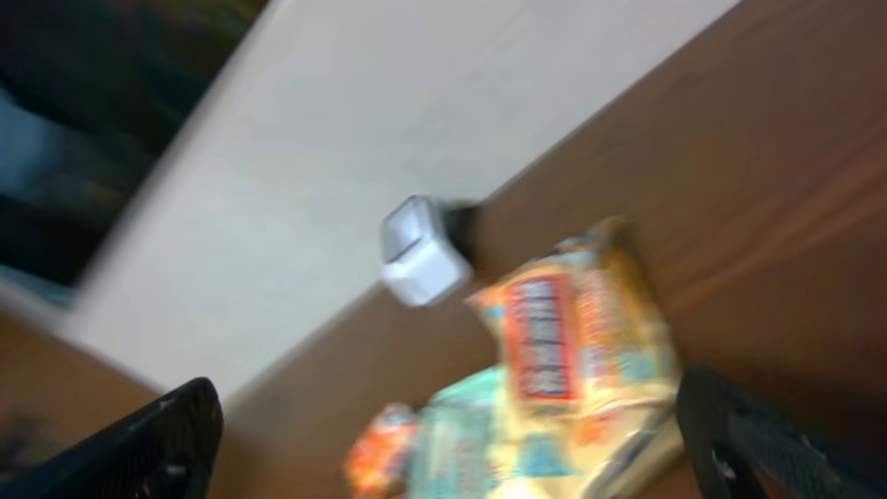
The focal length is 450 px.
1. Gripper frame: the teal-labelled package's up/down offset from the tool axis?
Move 18.6 cm down.
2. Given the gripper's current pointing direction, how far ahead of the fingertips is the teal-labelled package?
It's 13.5 cm.
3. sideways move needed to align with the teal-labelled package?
It's 0.7 cm to the right.
